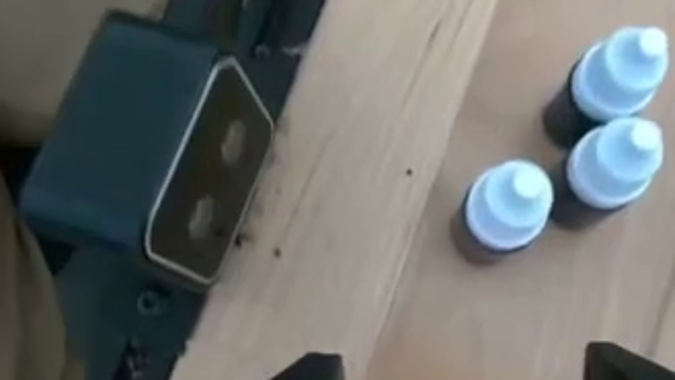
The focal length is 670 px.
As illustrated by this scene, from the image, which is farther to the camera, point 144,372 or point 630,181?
point 144,372

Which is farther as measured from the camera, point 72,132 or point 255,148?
point 255,148

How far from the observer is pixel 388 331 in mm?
167

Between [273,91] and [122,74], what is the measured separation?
0.195 feet

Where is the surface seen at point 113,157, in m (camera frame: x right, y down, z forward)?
(-0.040, -0.006, 0.127)

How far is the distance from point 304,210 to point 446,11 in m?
0.069

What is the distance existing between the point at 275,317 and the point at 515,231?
0.067 metres

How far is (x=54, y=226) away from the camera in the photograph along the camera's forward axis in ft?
0.417

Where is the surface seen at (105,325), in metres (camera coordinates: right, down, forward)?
(-0.058, 0.034, 0.172)

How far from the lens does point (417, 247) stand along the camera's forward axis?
172 millimetres

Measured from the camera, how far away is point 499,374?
162mm

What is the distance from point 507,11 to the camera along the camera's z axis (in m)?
0.189

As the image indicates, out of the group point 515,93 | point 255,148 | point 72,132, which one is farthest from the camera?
point 515,93

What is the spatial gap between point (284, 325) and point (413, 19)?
0.091 m

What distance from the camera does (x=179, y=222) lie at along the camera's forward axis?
13.4cm

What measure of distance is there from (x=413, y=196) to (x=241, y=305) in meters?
0.052

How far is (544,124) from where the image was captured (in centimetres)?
17.8

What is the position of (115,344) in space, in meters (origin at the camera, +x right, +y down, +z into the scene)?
(-0.055, 0.039, 0.171)

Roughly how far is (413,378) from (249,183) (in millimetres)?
63

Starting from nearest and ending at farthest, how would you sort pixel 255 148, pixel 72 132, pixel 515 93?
pixel 72 132
pixel 255 148
pixel 515 93

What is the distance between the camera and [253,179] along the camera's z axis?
0.166 meters

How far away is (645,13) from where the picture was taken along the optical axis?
7.35 inches
